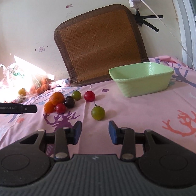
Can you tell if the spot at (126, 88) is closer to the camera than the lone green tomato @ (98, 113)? no
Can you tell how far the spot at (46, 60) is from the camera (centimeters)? 52.6
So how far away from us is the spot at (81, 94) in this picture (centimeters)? 33.7
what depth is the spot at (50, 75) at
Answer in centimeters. 56.5
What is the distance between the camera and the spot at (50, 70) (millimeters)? 552
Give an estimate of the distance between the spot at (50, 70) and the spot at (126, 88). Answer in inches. 17.8
